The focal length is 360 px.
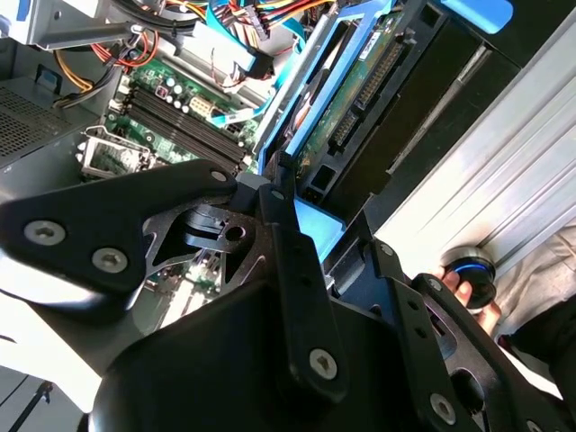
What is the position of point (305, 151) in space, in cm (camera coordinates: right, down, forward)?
(0.8, -2.6, 15.0)

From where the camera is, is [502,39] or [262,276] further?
[502,39]

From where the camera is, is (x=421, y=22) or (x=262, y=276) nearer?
(x=262, y=276)

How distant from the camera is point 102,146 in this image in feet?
1.294

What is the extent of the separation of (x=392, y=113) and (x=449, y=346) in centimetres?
7.7

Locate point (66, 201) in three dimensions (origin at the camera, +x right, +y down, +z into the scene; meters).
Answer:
(-0.047, -0.003, 0.075)

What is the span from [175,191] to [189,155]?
323 mm

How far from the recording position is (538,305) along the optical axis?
2.284 ft

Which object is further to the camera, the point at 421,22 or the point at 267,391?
the point at 421,22

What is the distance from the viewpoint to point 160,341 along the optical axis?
6.2 centimetres

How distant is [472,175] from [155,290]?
0.409 metres

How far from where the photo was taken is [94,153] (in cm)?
39.0

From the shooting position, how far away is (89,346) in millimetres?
63

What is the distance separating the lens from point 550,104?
0.359 meters

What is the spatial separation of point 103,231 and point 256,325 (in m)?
0.037

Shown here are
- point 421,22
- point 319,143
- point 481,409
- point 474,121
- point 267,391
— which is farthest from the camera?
point 474,121

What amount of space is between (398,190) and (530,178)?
265mm

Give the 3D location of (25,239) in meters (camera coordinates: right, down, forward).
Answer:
(-0.047, 0.005, 0.063)

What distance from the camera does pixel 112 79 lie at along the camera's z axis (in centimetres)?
36.5

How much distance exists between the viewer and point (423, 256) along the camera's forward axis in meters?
0.464

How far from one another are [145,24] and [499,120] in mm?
354

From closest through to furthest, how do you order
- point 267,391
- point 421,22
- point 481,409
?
point 267,391, point 481,409, point 421,22

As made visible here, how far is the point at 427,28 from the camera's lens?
0.111 meters
